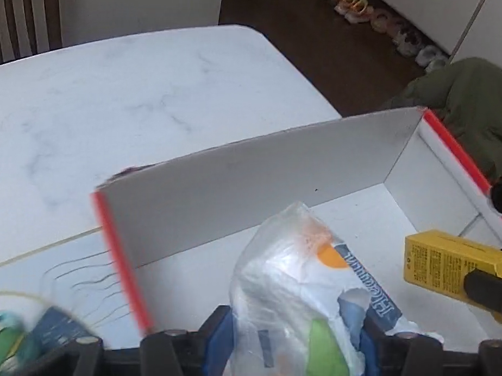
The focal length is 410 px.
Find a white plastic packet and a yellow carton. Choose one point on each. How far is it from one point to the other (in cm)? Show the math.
White plastic packet: pixel (298, 301), depth: about 12.6 cm
Yellow carton: pixel (440, 259), depth: about 23.7 cm
Gap across the image: about 8.8 cm
Depth gap = 23.7 - 12.6 = 11.1 cm
Total distance = sqrt(gap across the image^2 + depth gap^2) = sqrt(8.8^2 + 11.1^2) = 14.2 cm
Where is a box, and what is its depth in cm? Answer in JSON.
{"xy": [383, 176], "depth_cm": 40.4}
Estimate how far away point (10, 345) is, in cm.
20.5
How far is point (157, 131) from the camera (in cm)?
38.9
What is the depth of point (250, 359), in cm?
13.2
